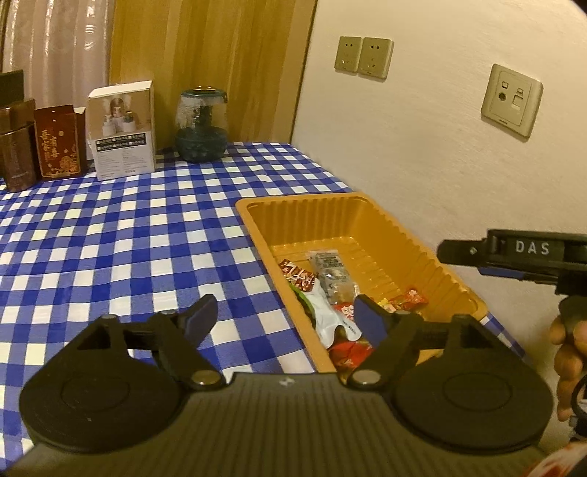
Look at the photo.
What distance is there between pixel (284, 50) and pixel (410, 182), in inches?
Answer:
18.8 inches.
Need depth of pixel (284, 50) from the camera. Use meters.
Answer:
0.609 meters.
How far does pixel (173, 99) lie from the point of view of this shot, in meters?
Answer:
0.567 meters.
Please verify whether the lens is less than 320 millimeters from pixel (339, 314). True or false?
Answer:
True.
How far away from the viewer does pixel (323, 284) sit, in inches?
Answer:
12.2 inches.
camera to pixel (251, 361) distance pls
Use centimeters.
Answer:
23.5 centimeters.
